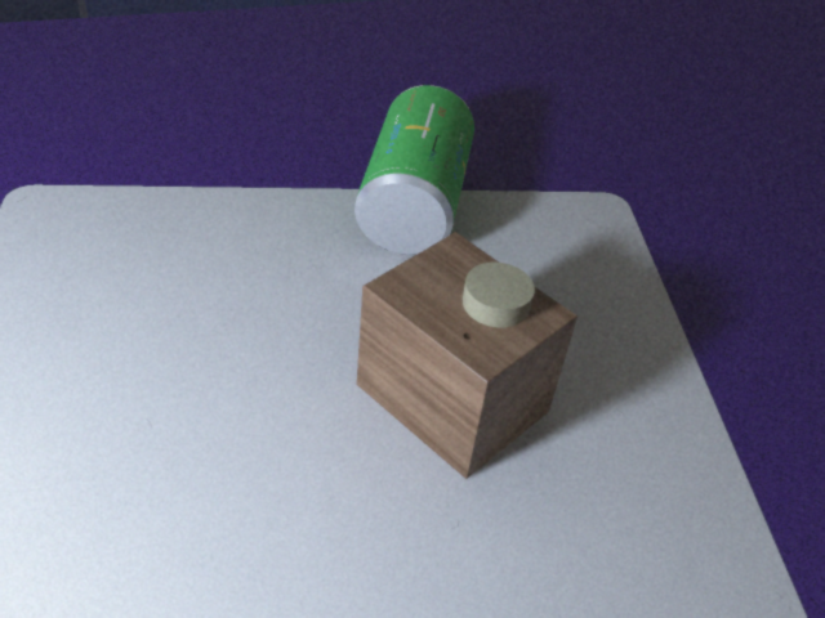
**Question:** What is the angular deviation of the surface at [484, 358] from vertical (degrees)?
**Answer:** approx. 90°

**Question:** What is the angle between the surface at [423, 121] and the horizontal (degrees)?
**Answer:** approx. 1°

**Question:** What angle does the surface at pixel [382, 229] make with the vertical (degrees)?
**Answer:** approx. 0°

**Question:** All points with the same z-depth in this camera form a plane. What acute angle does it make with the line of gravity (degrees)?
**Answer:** approx. 44°

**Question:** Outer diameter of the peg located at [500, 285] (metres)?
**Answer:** approx. 0.036 metres

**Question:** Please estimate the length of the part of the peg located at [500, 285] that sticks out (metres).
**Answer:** approx. 0.013 metres

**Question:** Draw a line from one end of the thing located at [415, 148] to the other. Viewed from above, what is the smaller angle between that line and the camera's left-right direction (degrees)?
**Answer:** approx. 80°

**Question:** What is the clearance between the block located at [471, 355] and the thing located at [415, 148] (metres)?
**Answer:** approx. 0.061 metres

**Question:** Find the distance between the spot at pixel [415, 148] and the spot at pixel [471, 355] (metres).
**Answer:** approx. 0.198 metres

